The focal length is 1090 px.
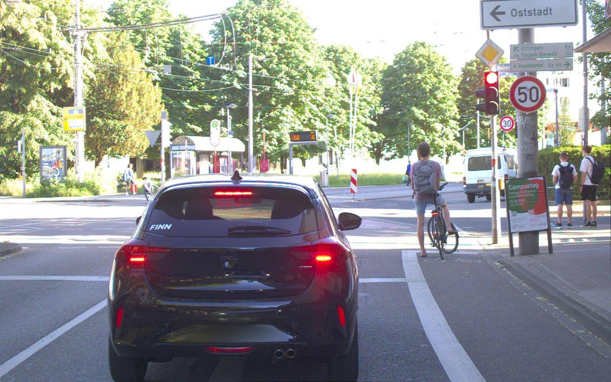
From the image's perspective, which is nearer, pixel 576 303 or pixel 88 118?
pixel 576 303

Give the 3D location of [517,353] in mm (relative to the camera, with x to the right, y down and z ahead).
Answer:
(1748, 1345, 8888)

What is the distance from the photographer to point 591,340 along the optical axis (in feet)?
31.3

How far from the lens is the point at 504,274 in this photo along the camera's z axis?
15.3 m

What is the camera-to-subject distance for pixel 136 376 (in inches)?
284

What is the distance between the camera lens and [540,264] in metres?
15.5

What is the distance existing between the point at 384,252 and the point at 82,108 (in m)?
39.4

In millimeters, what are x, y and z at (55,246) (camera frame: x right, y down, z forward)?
(-4510, 1081, 19841)

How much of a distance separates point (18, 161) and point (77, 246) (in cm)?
4256

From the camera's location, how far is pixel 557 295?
12194 mm

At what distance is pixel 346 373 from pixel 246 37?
67.7 meters

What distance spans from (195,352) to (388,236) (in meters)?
16.1

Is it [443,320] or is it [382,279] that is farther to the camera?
[382,279]

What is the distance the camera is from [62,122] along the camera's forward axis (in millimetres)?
60189

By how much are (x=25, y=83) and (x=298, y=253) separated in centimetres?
5438

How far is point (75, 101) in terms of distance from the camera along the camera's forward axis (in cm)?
6420

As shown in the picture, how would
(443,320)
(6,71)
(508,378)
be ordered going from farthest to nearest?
(6,71) > (443,320) > (508,378)

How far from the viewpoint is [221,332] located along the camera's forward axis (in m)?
6.89

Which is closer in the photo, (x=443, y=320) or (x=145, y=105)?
(x=443, y=320)

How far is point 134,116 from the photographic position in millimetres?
63119

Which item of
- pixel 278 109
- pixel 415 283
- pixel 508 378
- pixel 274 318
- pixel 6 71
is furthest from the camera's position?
pixel 278 109

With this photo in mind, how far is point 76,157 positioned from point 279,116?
80.1 feet

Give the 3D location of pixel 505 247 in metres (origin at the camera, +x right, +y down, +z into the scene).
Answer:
(3.74, 1.11, 20.21)
